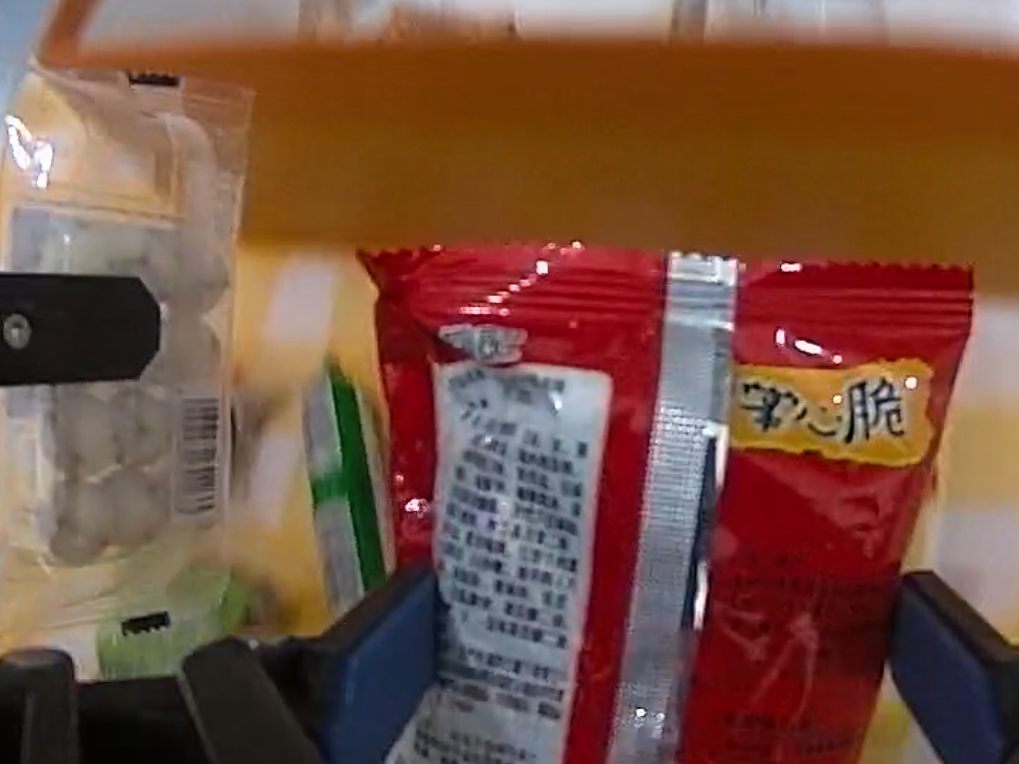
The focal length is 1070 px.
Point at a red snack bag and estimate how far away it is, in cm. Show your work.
Pixel: (655, 471)
Opposite edges: (398, 543), (903, 555)
Size in the image = sqrt((903 - 398)**2 + (555 - 543)**2) = 505 px
Physical size ~ 6.9 cm
Depth = focal length * physical size / size in the image = 1070 * 6.9 / 505 = 14.6 cm
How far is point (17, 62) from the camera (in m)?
1.098
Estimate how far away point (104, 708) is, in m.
0.081
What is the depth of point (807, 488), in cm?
13.6
